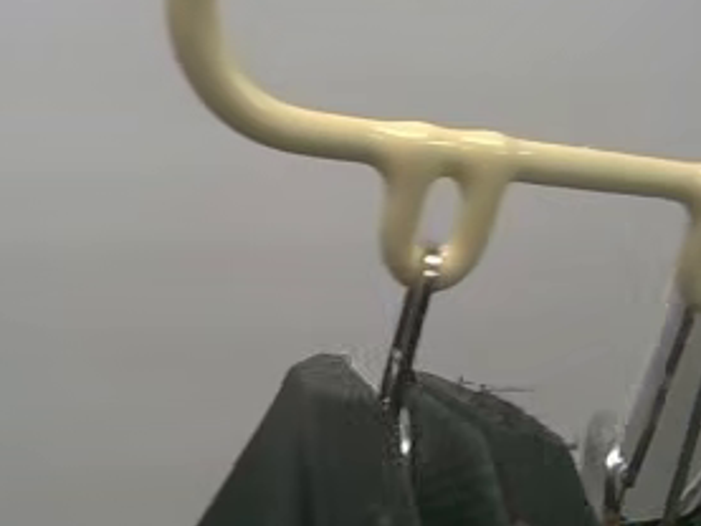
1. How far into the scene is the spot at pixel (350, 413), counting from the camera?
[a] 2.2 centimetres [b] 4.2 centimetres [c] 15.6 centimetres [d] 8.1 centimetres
d
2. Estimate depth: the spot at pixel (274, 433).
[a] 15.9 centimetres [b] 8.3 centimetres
b
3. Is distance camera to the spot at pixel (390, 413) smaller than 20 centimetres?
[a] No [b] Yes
b
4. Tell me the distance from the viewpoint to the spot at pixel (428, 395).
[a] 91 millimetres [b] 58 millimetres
a
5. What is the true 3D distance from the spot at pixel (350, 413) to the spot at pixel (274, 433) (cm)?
0.7 centimetres
